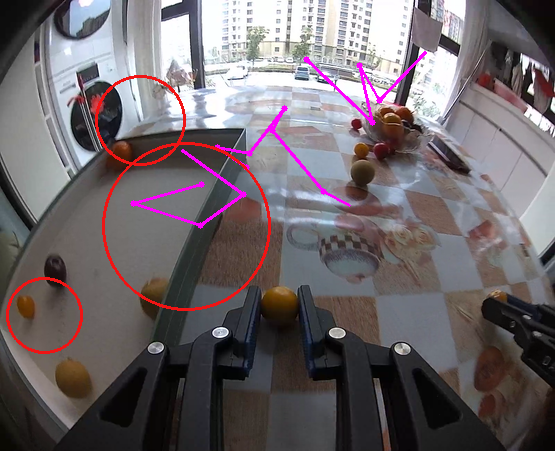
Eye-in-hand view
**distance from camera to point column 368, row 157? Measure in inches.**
9.8 inches

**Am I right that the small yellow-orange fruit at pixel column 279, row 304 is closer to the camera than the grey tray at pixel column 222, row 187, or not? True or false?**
true

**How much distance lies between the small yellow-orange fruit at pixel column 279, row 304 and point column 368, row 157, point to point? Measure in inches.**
9.1 inches

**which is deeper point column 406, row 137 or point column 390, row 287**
point column 406, row 137

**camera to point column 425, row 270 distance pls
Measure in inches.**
5.7 inches

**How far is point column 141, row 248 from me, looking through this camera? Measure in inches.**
5.6 inches

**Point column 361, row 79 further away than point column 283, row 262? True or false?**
true

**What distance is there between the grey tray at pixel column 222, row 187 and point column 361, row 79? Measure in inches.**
121.9 inches

